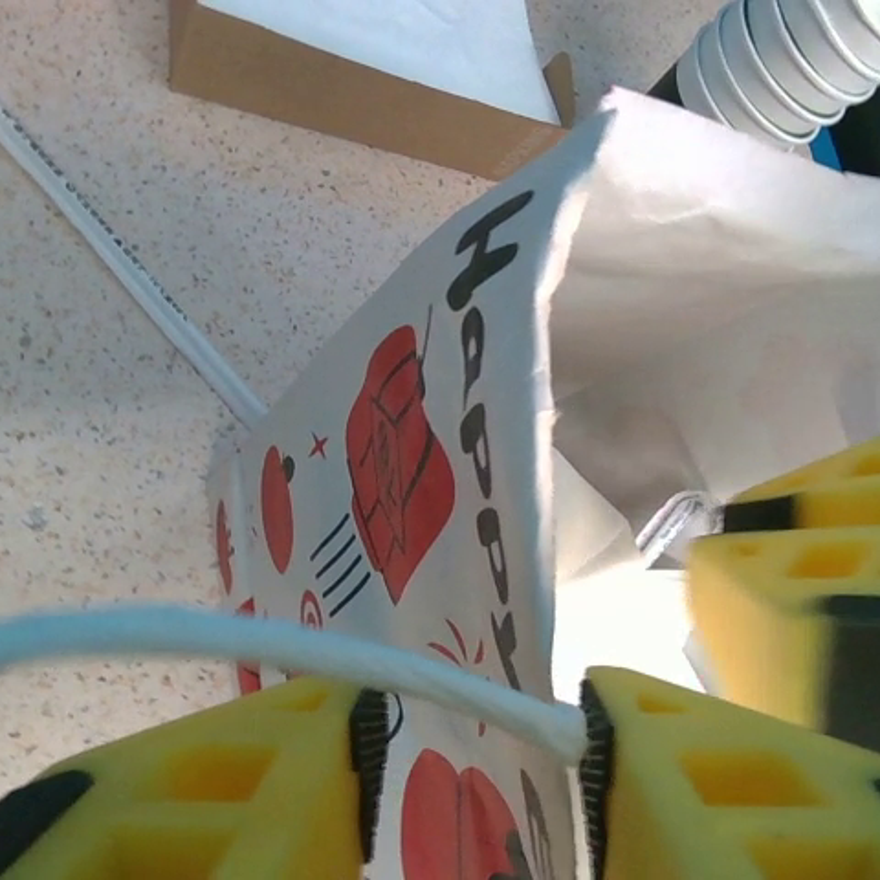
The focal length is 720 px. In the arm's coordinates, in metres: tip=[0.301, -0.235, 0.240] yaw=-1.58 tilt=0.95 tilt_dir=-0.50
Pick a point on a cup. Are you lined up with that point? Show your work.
Cup: at (765, 92)
Spot straight below the gripper: (478, 701)
Gap right in the image ≈ 0.230 m
Gap up in the image ≈ 0.296 m
Image right, in the arm's axes = (cos(yaw), sin(yaw)) = (cos(-1.58), sin(-1.58)) = (-0.009, -1.000)
Image up, in the arm's axes = (-sin(yaw), cos(yaw)) = (1.000, -0.009)
Move = gap right × image right + gap up × image up = 0.230 × (-0.009, -1.000) + 0.296 × (1.000, -0.009) = (0.294, -0.233) m
Target = tip + move = (0.301, -0.235) + (0.294, -0.233) = (0.595, -0.468) m
Length of the move = √(0.294² + (-0.233)²) = 0.375 m
Lined up (within 0.02 m)? 0.375 ≥ 0.02, so no
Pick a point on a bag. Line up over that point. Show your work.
Bag: at (736, 340)
Spot straight below the gripper: (478, 701)
Gap right in the image ≈ 0.089 m
Gap up in the image ≈ 0.086 m
Image right, in the arm's axes = (cos(yaw), sin(yaw)) = (cos(-1.58), sin(-1.58)) = (-0.009, -1.000)
Image up, in the arm's axes = (-sin(yaw), cos(yaw)) = (1.000, -0.009)
Move = gap right × image right + gap up × image up = 0.089 × (-0.009, -1.000) + 0.086 × (1.000, -0.009) = (0.085, -0.090) m
Target = tip + move = (0.301, -0.235) + (0.085, -0.090) = (0.386, -0.325) m
Length of the move = √(0.085² + (-0.090)²) = 0.124 m
Lined up already (within 0.02 m)? 0.124 ≥ 0.02, so no
